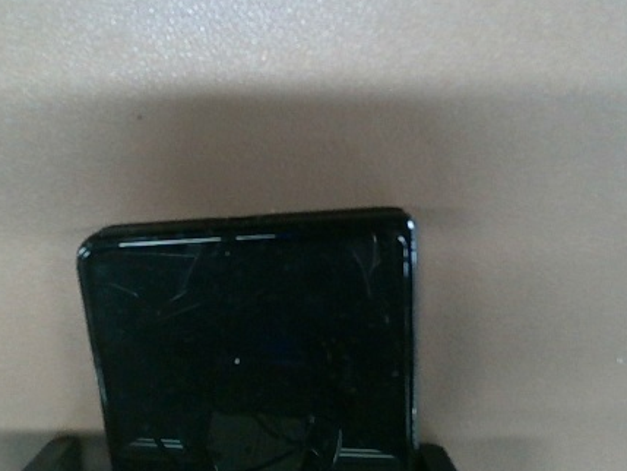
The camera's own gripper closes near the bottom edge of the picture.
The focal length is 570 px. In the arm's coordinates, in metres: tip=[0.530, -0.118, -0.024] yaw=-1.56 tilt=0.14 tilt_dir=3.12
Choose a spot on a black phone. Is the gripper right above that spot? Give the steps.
Black phone: at (250, 364)
Where the gripper would land: (252, 455)
Error right in the image ≈ 0.002 m
Error up in the image ≈ 0.044 m
Image right, in the arm's axes = (cos(yaw), sin(yaw)) = (cos(-1.56), sin(-1.56)) = (0.011, -1.000)
Image up, in the arm's axes = (-sin(yaw), cos(yaw)) = (1.000, 0.011)
Move = error right × image right + error up × image up = 0.002 × (0.011, -1.000) + 0.044 × (1.000, 0.011) = (0.044, -0.002) m
New position = tip + move = (0.530, -0.118) + (0.044, -0.002) = (0.574, -0.120) m
Distance to move = √(0.044² + (-0.002)²) = 0.044 m
Lined up (within 0.02 m)? 0.044 ≥ 0.02, so no
